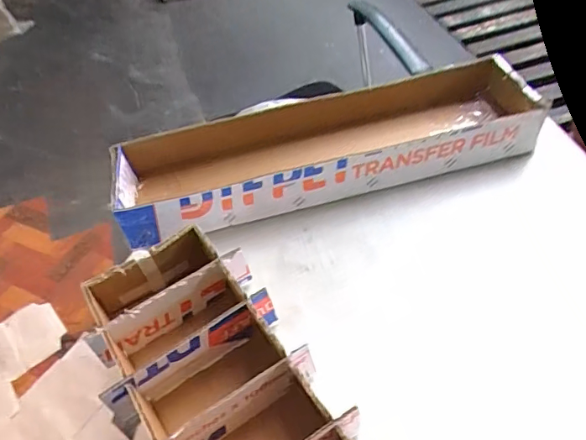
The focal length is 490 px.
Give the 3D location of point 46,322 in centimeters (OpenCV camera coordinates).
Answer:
(-79.0, 33.0, 155.8)

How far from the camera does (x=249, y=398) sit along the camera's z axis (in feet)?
1.60

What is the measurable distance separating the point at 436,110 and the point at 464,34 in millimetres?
1988

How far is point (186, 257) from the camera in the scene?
2.042 feet

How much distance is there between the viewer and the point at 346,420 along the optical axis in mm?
443

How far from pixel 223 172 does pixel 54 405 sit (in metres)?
1.00

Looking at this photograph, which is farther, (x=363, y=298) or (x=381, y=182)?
(x=381, y=182)

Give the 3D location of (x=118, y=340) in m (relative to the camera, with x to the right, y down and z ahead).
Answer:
(-0.195, 0.135, 0.545)

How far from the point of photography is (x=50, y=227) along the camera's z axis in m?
2.07

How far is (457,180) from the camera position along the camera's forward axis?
0.73 metres

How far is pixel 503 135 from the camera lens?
0.69m

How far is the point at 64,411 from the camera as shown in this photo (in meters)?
1.37

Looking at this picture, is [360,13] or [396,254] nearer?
[396,254]

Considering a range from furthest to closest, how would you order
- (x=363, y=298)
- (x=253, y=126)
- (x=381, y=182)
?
(x=253, y=126) → (x=381, y=182) → (x=363, y=298)

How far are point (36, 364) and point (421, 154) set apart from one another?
4.411ft

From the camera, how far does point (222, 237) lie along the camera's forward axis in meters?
0.70

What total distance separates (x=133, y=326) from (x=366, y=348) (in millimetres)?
274

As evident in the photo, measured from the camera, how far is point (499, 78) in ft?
2.62

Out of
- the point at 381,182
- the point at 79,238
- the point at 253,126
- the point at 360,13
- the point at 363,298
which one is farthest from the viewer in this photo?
the point at 79,238

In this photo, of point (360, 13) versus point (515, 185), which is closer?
point (515, 185)

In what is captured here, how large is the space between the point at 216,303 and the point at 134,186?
0.836ft

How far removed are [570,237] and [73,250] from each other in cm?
166.9

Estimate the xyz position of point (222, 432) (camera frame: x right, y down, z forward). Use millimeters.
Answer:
(-73, 220, 504)
